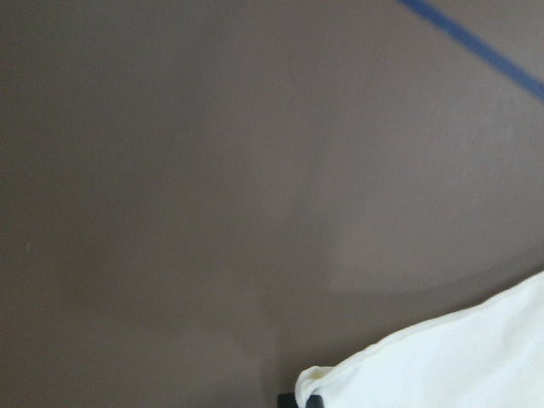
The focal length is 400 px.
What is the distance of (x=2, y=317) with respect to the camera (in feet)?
0.597

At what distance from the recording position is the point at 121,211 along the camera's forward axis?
0.195m

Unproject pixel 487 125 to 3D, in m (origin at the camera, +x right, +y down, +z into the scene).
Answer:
(0.123, -0.046, 0.225)

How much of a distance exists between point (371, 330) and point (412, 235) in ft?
0.177

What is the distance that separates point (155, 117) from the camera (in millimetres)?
204

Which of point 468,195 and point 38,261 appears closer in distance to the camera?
point 38,261

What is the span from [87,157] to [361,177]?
0.462 ft

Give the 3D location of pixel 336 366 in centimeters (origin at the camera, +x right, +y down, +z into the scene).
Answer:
(3.0, 7.6, 18.8)

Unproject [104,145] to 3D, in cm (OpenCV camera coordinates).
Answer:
(-8.5, -3.1, 19.9)

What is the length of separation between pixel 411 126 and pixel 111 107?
6.33 inches

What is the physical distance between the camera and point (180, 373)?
0.188 m

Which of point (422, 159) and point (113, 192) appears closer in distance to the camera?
point (113, 192)

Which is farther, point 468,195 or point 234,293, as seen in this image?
point 468,195

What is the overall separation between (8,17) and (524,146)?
288 millimetres

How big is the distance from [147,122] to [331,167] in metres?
0.098

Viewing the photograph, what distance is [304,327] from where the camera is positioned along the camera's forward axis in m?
0.198

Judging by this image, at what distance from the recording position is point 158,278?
193mm

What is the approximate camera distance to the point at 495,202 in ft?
0.718

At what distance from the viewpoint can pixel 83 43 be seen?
0.673ft

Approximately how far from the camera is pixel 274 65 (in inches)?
8.50

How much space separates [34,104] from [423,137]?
20.5 centimetres
